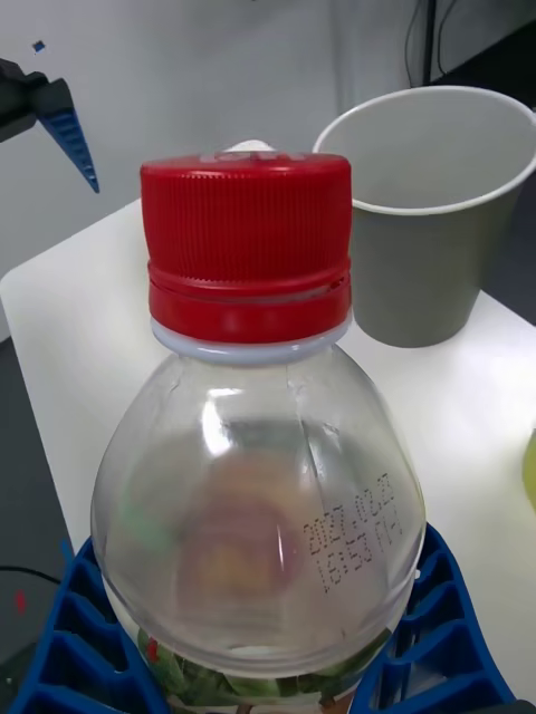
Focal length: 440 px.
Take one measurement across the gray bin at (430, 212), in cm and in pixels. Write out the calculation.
Real size ≈ 26.1 cm
Edge pixels: (413, 89), (469, 315)
Size in pixels = sqrt((469 - 413)^2 + (315 - 89)^2) = 233 px
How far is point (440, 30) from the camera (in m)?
2.166
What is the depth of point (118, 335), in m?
0.688
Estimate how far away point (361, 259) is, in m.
0.455
